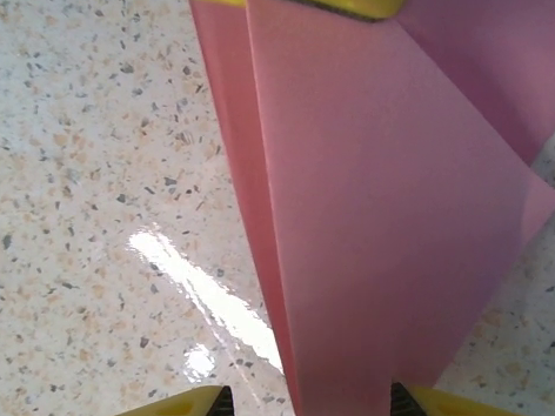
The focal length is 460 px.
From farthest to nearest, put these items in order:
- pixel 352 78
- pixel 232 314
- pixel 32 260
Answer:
pixel 32 260 → pixel 232 314 → pixel 352 78

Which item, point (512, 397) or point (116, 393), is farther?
point (116, 393)

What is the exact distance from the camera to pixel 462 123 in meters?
0.106

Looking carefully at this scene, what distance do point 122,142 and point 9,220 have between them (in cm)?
5.2

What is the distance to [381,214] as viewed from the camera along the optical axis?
0.362 ft

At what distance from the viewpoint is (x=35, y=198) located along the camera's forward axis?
0.158 metres

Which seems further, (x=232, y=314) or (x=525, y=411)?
(x=232, y=314)

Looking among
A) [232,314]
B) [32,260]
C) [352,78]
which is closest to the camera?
[352,78]

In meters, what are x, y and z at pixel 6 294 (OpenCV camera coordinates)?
(-0.093, 0.030, 0.162)

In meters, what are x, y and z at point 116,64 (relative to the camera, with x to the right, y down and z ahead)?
(-0.049, -0.044, 0.148)

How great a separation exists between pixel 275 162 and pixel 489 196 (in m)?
0.051

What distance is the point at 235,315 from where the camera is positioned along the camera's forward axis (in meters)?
0.133

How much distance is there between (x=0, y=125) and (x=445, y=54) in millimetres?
145

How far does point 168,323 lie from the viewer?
0.462ft

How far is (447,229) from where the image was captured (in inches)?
4.26

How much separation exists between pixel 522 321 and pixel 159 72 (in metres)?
0.123

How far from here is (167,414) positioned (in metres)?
0.076

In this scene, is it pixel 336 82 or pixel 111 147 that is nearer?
pixel 336 82

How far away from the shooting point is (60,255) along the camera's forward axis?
154 mm

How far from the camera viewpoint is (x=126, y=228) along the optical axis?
0.146m

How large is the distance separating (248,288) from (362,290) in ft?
0.115

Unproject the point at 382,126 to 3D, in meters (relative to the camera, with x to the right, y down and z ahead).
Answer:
(0.025, -0.019, 0.107)
